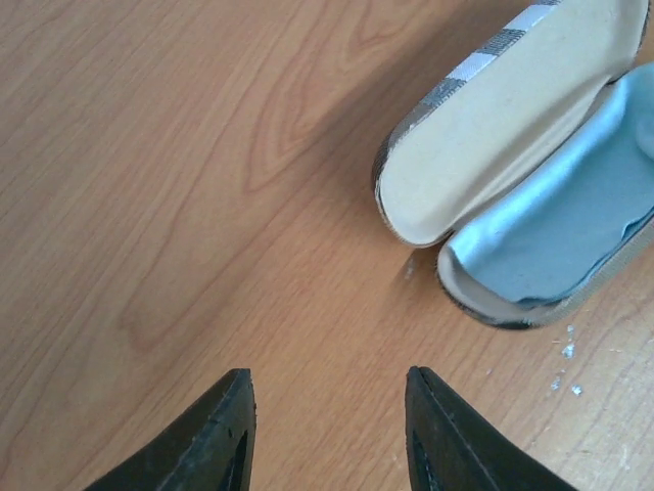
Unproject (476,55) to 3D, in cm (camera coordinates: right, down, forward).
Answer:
(6.1, -7.6, 15.7)

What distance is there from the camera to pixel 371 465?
17.4 cm

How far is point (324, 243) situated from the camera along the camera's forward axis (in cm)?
19.4

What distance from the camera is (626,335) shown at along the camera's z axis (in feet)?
0.592

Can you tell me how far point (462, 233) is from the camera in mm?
175

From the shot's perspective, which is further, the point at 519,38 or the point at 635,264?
the point at 635,264

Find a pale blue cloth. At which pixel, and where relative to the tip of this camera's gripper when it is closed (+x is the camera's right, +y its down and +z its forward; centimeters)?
(572,215), offset (10.1, -4.8, 6.8)

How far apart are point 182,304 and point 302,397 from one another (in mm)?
72

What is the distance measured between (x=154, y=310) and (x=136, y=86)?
0.399 feet

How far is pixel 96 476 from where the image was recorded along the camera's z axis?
178 millimetres

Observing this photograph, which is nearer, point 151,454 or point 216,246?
point 151,454

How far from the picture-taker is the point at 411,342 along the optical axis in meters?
0.184

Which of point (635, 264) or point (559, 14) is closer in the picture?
point (559, 14)

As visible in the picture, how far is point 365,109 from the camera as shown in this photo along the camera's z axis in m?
0.207

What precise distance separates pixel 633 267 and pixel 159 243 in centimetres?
22.7

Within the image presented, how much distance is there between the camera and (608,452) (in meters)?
0.171

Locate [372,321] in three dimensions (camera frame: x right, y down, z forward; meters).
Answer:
(0.023, 0.035, 0.186)

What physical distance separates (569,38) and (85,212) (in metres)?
0.245
